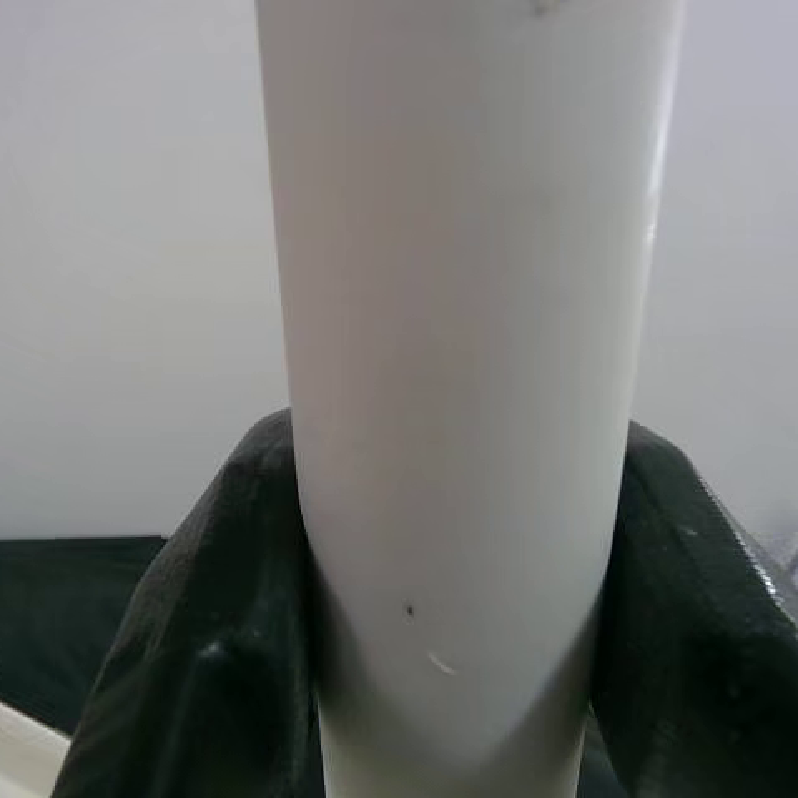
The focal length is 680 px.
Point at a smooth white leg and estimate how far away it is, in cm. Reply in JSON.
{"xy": [516, 353], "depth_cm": 5.5}
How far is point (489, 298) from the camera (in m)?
0.054
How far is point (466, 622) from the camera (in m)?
0.061
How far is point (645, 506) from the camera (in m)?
0.065
